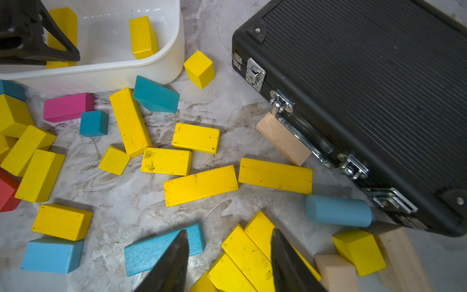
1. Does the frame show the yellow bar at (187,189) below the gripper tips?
no
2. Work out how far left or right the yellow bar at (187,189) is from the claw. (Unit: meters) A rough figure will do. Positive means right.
-0.05
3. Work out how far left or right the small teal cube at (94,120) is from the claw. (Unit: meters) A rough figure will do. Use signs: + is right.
-0.19
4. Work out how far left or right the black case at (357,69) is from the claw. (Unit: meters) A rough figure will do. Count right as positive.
0.14
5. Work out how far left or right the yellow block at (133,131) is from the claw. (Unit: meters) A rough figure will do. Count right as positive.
-0.13
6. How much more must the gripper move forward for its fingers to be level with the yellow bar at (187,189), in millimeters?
96
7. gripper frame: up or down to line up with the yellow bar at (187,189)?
down
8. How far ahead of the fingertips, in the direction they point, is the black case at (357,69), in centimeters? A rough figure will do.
14
